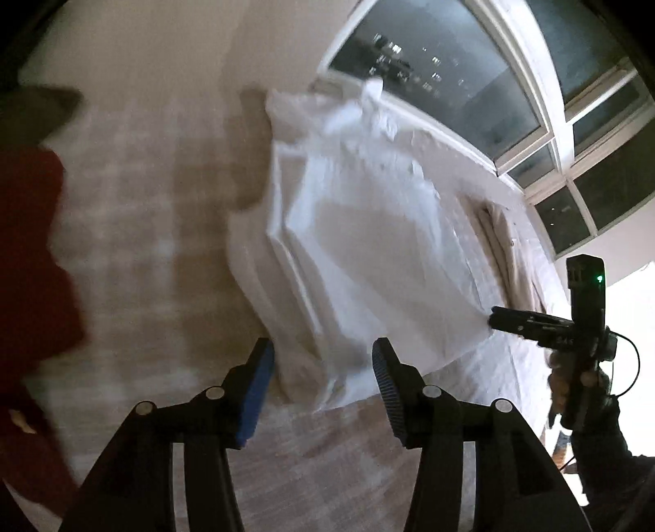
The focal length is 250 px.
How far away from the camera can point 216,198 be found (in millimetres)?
133

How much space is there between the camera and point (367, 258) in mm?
161

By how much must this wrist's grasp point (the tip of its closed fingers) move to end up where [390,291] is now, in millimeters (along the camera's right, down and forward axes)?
(42, -23, 28)

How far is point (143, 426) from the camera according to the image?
0.163ft

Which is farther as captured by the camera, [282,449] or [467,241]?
[467,241]

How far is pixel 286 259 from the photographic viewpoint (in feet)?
0.417

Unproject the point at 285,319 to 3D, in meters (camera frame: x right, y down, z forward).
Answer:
(-0.020, 0.022, 0.119)

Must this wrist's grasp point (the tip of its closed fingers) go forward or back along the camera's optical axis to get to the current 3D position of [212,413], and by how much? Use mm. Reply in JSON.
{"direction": "back", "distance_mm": 69}

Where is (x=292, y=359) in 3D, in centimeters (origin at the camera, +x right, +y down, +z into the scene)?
(-1.5, 4.0, 11.4)

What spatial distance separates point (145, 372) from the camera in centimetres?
8.2

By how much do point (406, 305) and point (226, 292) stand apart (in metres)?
0.112

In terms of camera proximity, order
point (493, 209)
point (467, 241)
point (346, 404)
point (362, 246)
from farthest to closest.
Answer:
point (493, 209) > point (467, 241) > point (362, 246) > point (346, 404)

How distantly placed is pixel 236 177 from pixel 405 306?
13.8cm

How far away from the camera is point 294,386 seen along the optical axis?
0.363 ft

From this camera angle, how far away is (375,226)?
0.176 metres

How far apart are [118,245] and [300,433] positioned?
5.12 inches

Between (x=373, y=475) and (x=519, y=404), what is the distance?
241 millimetres

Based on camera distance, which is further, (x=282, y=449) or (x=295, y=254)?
(x=295, y=254)

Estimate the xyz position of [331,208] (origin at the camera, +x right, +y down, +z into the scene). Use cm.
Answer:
(0.4, -4.4, 16.2)

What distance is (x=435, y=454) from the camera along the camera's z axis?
0.048 metres

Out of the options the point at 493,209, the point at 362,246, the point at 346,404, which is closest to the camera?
the point at 346,404

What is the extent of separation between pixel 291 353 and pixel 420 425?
7.0 cm

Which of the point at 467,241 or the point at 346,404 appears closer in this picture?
the point at 346,404

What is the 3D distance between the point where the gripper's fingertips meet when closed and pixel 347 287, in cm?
3.2

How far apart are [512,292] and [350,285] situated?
291 mm

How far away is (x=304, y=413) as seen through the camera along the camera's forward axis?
108 mm

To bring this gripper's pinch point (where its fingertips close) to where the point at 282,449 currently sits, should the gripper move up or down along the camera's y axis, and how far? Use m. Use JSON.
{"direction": "down", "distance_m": 0.047}
